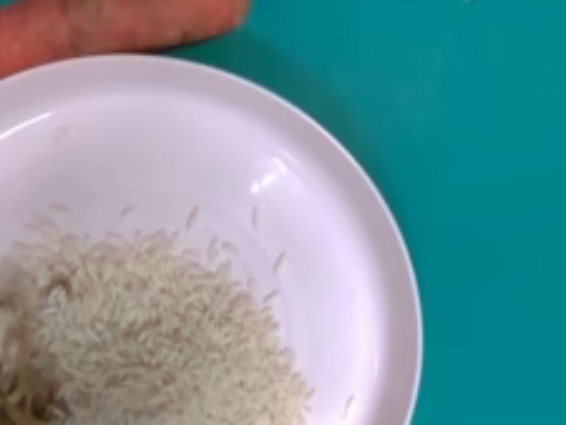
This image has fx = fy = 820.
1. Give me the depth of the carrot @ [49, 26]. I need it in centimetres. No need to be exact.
24
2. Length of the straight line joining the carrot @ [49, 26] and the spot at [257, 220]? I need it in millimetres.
87
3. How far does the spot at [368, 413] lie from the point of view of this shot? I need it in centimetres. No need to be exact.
27
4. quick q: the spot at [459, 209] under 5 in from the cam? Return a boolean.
false
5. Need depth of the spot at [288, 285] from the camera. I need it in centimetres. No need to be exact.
27
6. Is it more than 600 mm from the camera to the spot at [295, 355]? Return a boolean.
false
